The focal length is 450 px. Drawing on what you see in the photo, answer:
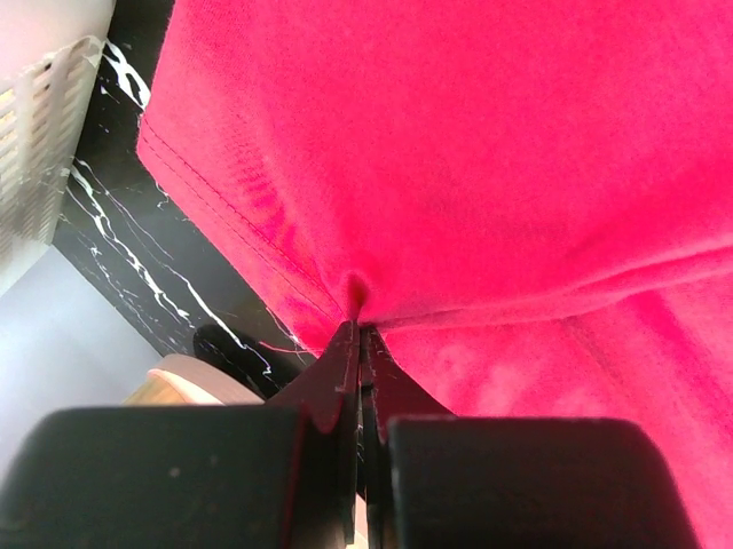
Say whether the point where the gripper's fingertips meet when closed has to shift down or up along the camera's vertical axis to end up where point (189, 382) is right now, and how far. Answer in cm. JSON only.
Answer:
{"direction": "down", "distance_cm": 4.1}

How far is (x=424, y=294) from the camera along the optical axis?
5.21 inches

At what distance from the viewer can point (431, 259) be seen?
4.97 inches

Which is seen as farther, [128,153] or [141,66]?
[128,153]

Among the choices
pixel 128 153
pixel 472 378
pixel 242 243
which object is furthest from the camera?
pixel 128 153

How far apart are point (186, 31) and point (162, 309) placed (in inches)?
8.27

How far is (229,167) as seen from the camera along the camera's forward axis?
15.0 cm

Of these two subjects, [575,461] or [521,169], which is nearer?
[575,461]

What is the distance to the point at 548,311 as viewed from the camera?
11.8cm

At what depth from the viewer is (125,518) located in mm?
29

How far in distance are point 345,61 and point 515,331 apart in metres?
0.086

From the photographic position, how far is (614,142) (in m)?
0.088

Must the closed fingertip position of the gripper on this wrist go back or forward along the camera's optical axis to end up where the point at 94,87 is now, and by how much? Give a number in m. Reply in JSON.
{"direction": "forward", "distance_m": 0.028}

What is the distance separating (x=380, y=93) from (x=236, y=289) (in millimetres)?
138

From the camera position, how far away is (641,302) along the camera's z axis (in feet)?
0.343

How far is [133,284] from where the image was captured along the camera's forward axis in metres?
0.296

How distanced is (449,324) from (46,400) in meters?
0.367

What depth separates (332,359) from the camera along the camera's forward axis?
109 mm

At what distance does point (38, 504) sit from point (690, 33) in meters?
0.103

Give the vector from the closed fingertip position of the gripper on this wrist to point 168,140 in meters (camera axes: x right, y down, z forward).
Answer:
(-0.068, -0.068, 0.006)

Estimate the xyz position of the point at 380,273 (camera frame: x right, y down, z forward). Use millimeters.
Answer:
(4, -1, 137)

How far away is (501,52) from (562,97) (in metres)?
0.015

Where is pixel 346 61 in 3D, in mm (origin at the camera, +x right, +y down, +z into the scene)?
(-5, -52, 107)

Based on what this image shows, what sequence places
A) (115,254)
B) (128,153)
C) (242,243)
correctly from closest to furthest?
1. (242,243)
2. (128,153)
3. (115,254)

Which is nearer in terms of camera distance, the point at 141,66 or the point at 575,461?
the point at 575,461

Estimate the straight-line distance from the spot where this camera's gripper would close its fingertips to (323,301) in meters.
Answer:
0.023

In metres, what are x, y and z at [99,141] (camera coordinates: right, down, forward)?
(-0.123, -0.063, 0.203)
